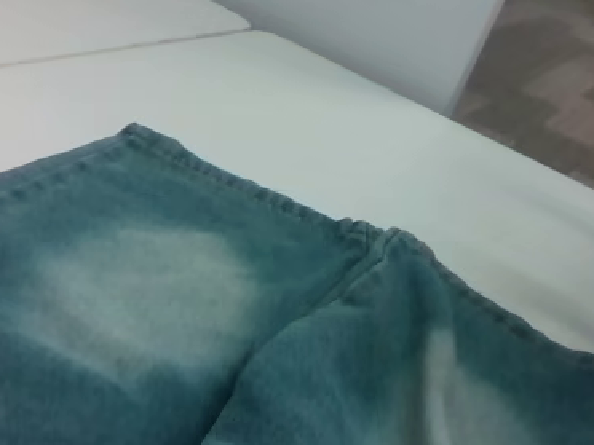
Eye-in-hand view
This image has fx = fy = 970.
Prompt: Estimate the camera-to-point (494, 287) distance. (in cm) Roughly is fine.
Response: 60 cm.

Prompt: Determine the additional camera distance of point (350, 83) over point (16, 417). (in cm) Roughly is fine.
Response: 55 cm.

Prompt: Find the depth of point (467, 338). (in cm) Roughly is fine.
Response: 52 cm.

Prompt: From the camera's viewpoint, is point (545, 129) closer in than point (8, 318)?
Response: No.

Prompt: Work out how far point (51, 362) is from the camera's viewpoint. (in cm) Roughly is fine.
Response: 38 cm.

